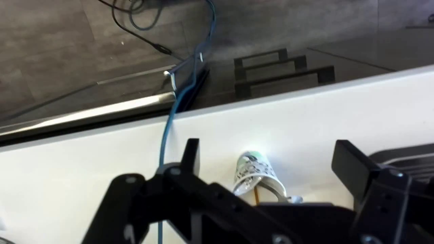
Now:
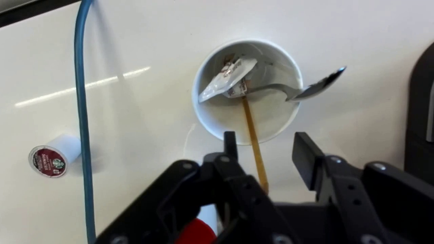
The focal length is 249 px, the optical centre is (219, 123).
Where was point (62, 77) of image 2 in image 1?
[143, 159]
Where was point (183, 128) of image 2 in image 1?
hidden
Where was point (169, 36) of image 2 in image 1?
[212, 142]
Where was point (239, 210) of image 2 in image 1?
on the gripper
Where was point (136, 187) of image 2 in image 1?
hidden
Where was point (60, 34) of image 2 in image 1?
[147, 136]
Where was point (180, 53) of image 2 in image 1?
[218, 151]
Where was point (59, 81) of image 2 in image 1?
[141, 161]
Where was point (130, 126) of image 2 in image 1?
hidden
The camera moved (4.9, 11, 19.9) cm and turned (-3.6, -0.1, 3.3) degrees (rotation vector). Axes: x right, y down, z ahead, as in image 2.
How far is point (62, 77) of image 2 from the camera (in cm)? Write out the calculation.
Same point in image 1: (143, 159)
Lens distortion: small
With the camera's turn undone = (143, 159) rotated by (3.6, 0.1, -3.3) degrees = (146, 147)
Shift in x = 146 - 62 = 84 px
Pixels from centre = 146 - 219 = -73 px
Depth = (focal length * move right - pixels from centre * move ahead) / shift = (249 * 4.9 - (-73) * 19.9) / 84 = (1220.1 - (-1452.7)) / 84 = 2672.8 / 84 = 31.8 cm
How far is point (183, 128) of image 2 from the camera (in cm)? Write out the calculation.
Same point in image 1: hidden, so can't triangulate
Estimated depth: about 34.2 cm
